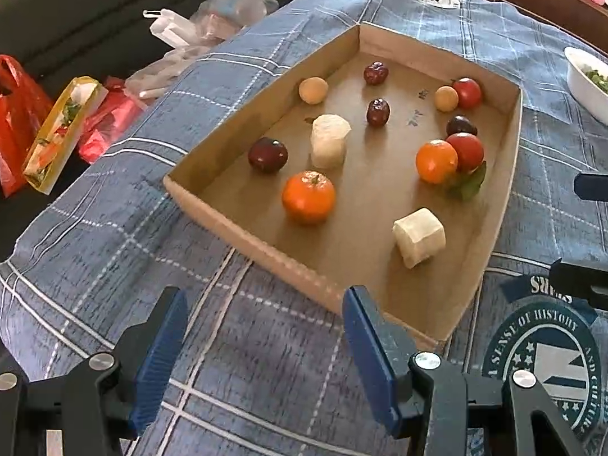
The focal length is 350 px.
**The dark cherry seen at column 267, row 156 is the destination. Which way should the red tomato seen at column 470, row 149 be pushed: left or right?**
Left.

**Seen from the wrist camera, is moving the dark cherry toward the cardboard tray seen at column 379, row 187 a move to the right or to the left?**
Right.

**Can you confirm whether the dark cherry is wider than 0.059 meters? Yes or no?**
No.

